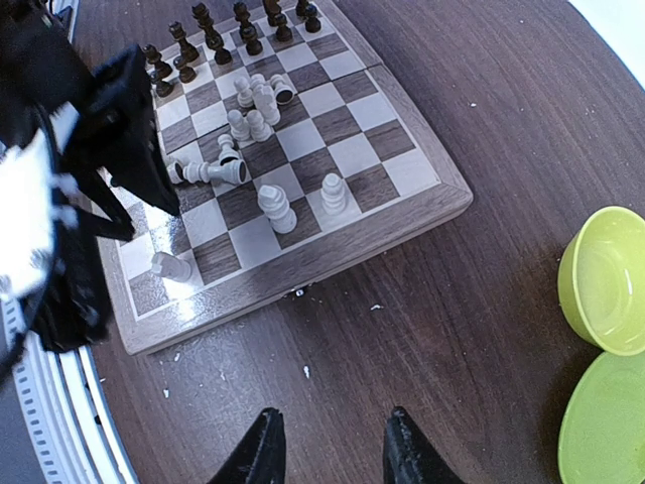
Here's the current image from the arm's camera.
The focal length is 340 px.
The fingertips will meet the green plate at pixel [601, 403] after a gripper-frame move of 23.2cm to the right, 12.3cm down and 6.9cm forward.
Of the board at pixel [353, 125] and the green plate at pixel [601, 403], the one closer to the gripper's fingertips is the board.
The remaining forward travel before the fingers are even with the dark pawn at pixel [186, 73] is 25.0cm.
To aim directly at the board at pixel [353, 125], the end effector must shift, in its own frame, up.
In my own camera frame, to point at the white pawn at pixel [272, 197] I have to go up.
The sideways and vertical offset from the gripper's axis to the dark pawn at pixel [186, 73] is 13.3cm to the left and 11.8cm up.
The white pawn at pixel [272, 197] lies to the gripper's left.
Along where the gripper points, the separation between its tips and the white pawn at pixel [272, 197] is 13.5cm.
